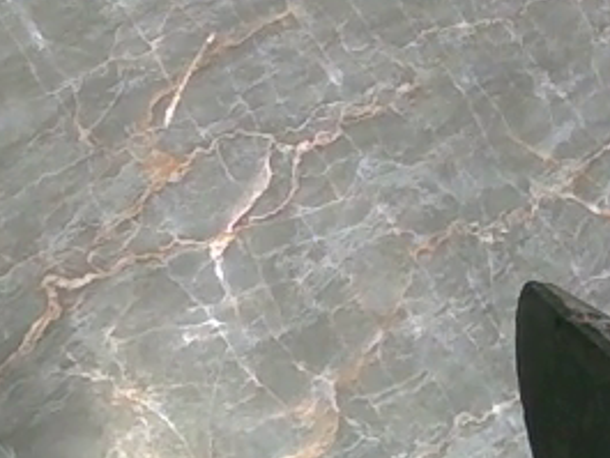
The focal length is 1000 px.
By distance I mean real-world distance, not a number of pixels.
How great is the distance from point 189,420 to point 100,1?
12.1cm

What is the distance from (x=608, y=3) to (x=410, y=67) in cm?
9.3

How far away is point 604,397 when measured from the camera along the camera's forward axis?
115 millimetres

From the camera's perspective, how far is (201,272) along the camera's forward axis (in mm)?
279

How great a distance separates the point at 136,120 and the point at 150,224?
3.0 cm

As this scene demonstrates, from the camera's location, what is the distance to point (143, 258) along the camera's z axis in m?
0.27

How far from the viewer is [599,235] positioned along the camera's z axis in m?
0.34

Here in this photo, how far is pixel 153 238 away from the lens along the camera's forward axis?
0.902 feet

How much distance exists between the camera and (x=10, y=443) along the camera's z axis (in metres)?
0.25

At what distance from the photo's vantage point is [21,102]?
26.6cm

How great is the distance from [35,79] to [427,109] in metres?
0.12

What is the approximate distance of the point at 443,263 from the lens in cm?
31.4

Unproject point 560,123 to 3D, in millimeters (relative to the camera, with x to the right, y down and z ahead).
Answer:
(87, -37, 345)

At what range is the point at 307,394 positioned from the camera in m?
0.29

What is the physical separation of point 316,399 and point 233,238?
0.169 ft

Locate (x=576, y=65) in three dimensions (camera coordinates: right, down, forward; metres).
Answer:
(0.095, -0.058, 0.354)

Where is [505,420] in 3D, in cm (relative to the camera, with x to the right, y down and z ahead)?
(6.1, 5.8, 31.3)

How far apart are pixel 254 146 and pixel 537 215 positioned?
10.1 cm

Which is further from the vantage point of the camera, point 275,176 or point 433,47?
point 433,47
